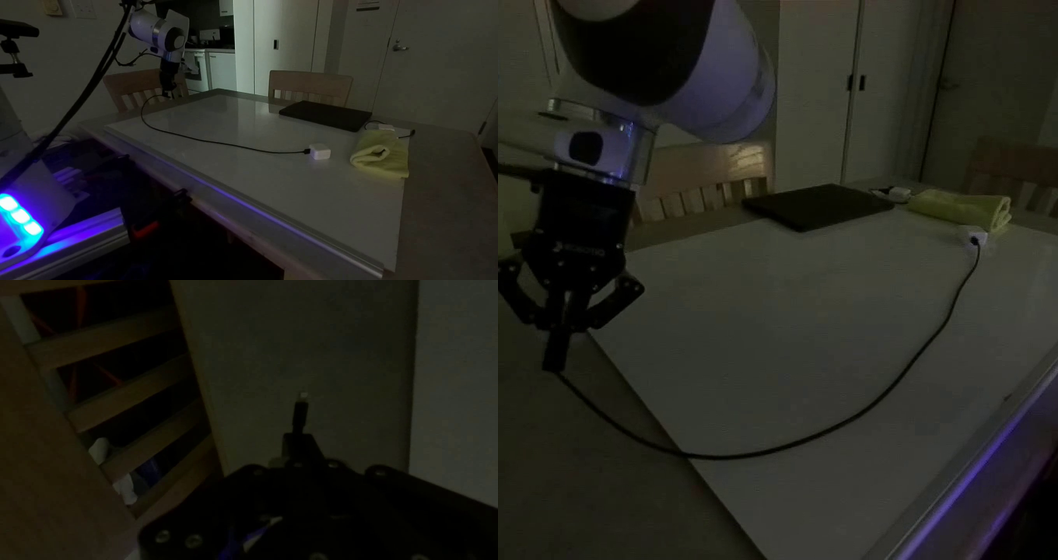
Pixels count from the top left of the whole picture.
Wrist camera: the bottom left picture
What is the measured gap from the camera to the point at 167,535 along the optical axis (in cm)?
8.4

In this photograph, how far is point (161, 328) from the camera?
26.3 cm

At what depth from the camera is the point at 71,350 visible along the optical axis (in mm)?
208

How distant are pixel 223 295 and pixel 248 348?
0.040 metres

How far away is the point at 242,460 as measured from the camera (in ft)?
0.860

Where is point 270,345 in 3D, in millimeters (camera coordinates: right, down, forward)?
(14, -54, 202)

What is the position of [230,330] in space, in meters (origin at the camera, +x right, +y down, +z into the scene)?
(-0.015, -0.066, 0.209)

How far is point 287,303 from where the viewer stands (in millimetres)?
185

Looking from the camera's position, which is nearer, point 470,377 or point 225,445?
point 470,377

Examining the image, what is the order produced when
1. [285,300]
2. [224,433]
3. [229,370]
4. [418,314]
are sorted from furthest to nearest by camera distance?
1. [224,433]
2. [229,370]
3. [285,300]
4. [418,314]

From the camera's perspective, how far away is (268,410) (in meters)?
0.227

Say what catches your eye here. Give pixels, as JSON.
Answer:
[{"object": "wooden chair", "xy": [116, 397]}]

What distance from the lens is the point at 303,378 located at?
0.204 m

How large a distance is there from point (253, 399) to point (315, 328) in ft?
0.236

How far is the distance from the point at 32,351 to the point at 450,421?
0.908ft

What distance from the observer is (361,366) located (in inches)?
7.30

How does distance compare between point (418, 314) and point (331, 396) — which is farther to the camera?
point (331, 396)

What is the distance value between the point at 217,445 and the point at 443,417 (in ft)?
0.578
